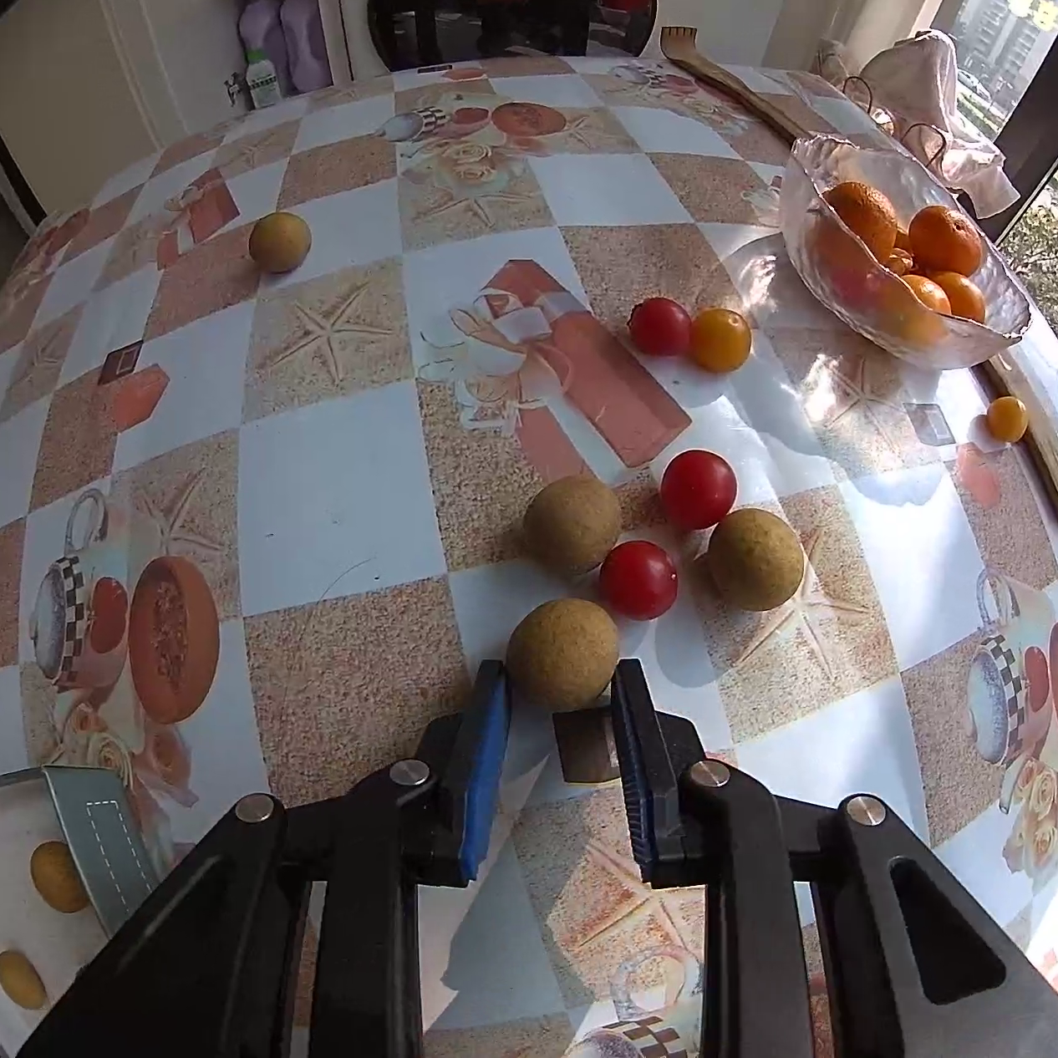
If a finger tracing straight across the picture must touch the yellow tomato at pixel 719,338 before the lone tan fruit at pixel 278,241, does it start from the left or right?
right

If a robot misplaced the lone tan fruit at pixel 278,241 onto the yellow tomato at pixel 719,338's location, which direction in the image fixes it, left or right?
left

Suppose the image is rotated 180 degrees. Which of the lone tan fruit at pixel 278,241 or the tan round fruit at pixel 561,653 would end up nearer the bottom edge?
the lone tan fruit

